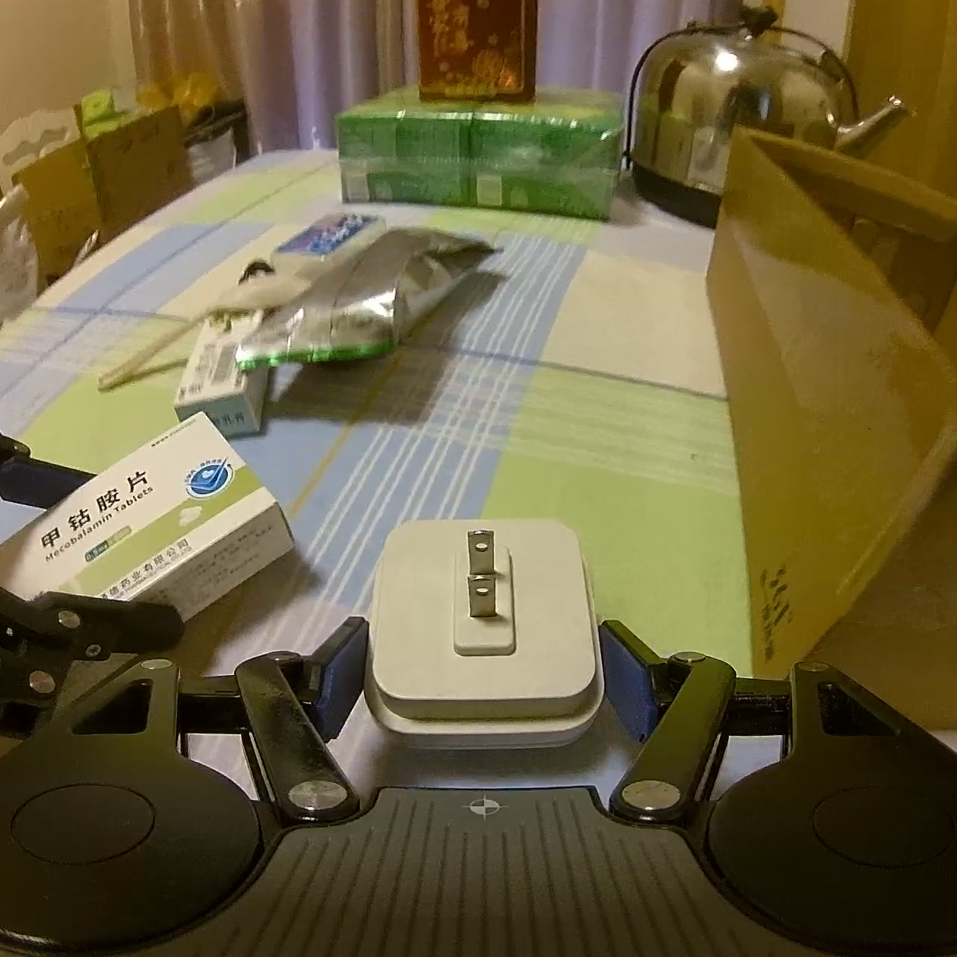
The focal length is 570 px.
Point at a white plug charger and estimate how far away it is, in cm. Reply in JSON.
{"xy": [483, 612], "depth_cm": 12.7}
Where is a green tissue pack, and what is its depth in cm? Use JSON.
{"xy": [550, 152], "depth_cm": 43.0}
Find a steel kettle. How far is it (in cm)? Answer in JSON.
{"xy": [702, 83], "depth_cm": 41.0}
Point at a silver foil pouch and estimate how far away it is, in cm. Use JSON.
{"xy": [356, 310], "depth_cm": 24.8}
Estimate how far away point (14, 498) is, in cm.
16.7
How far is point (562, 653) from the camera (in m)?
0.123
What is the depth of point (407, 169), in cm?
46.8
